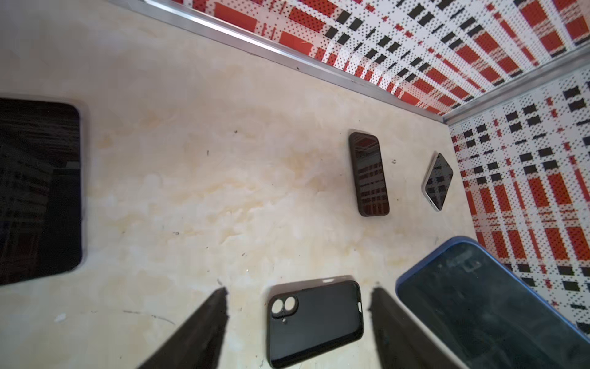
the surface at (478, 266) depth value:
14.2 cm.
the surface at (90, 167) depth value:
20.2 cm.
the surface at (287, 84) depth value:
35.2 cm.
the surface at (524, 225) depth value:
53.0 cm.
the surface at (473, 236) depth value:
55.4 cm.
